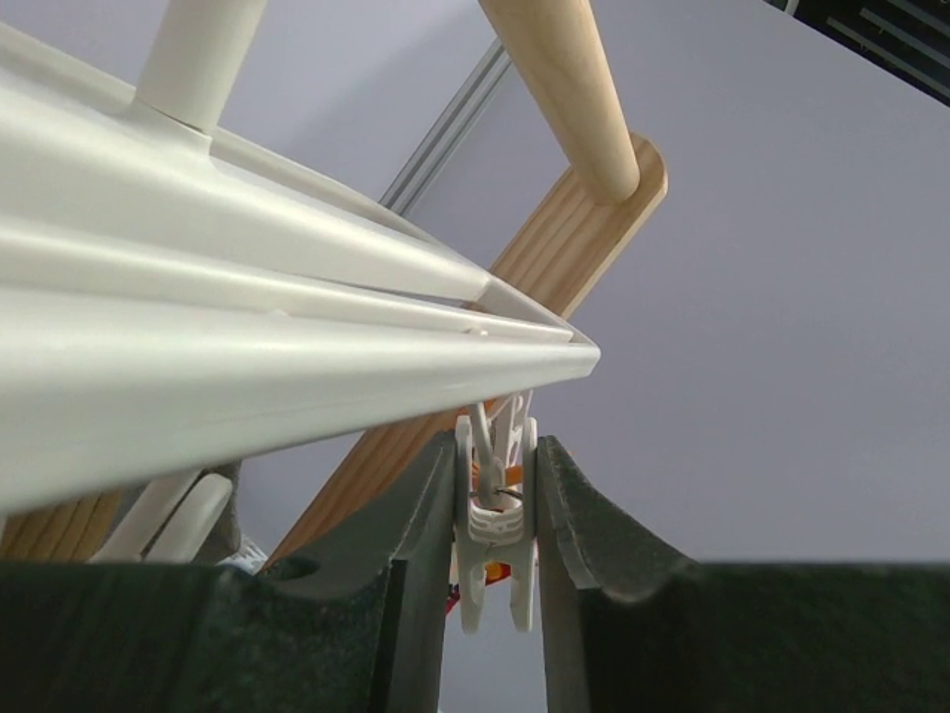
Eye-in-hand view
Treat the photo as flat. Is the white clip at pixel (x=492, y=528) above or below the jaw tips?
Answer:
below
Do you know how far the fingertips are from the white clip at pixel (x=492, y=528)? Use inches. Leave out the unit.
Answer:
0.8
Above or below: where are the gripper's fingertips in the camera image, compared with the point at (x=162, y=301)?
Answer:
below
